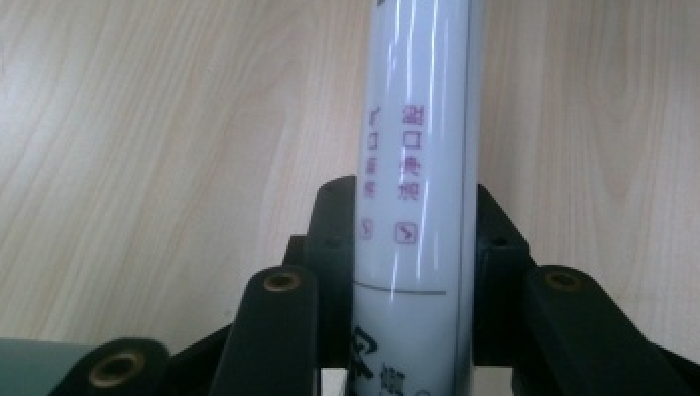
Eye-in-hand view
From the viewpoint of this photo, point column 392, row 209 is 7.5 centimetres away.
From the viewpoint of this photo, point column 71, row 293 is 21.1 centimetres away.
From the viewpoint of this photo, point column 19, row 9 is 26.6 centimetres away.
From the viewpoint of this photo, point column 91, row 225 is 22.0 centimetres away.
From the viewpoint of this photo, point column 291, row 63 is 23.3 centimetres away.
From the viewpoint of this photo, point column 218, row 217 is 21.3 centimetres away.
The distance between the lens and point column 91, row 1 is 26.1 centimetres.
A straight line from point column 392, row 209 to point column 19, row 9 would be 30.7 centimetres long.
